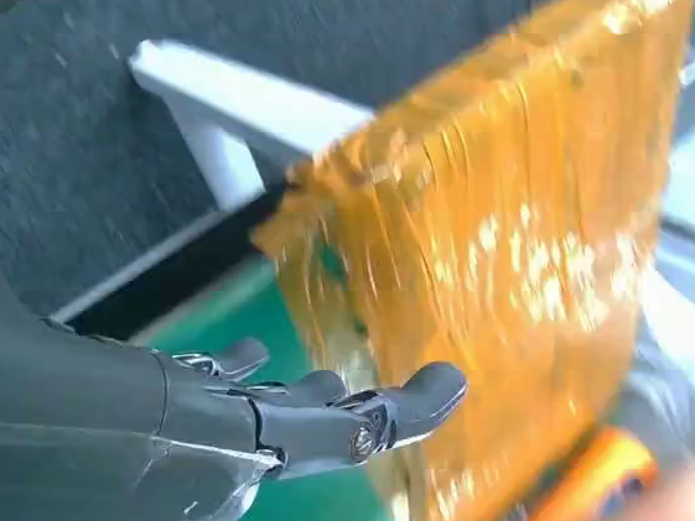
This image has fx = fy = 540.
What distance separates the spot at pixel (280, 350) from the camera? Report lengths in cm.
about 23.3 cm
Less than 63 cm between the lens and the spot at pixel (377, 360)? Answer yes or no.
yes
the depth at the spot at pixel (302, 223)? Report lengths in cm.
about 20.9 cm
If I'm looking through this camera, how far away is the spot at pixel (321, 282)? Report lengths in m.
about 0.228 m
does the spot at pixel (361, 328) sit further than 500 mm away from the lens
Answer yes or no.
no
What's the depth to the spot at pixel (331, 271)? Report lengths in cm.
about 22.8 cm
